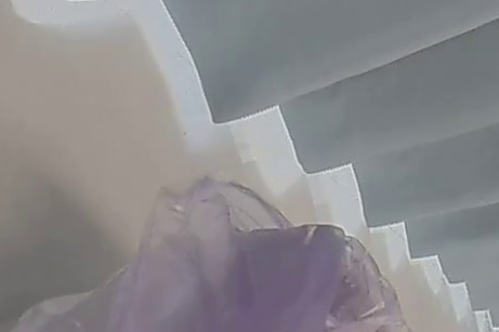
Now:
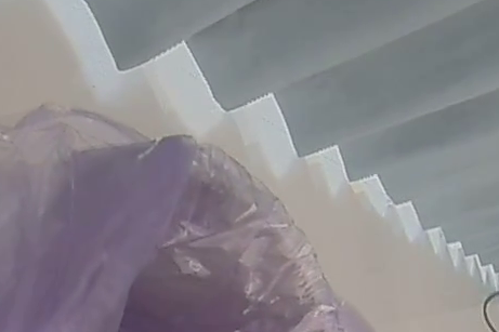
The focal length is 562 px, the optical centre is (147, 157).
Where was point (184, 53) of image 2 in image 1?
[276, 114]
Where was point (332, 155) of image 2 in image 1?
[399, 230]
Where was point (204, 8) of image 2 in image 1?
[310, 73]
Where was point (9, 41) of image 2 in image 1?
[111, 80]
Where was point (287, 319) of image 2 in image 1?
out of view
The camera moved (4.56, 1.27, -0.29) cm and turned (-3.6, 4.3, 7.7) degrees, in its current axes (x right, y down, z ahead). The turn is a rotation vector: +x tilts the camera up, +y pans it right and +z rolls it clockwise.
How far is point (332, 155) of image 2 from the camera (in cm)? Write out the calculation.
In image 1: (399, 230)
Lens distortion: too large to triangulate
Depth: about 95.4 cm
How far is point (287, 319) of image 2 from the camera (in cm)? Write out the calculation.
In image 1: out of view, so can't triangulate
Depth: about 29.3 cm
